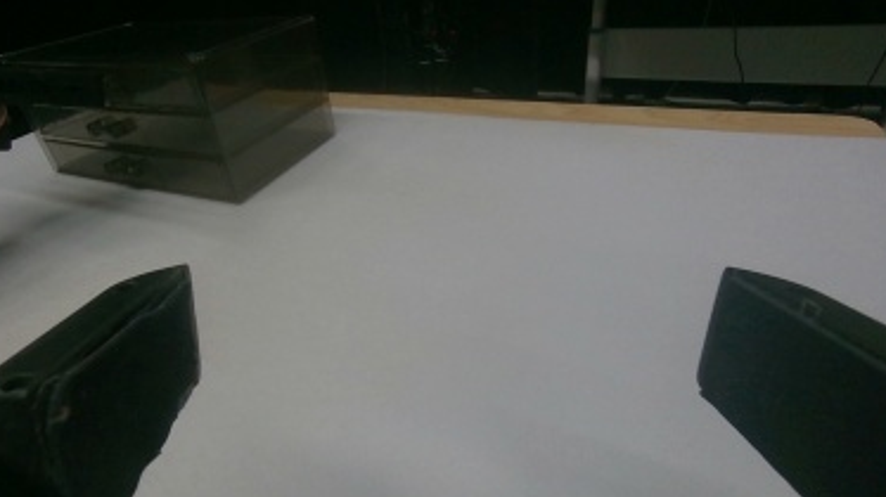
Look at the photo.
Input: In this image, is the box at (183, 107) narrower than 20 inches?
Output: yep
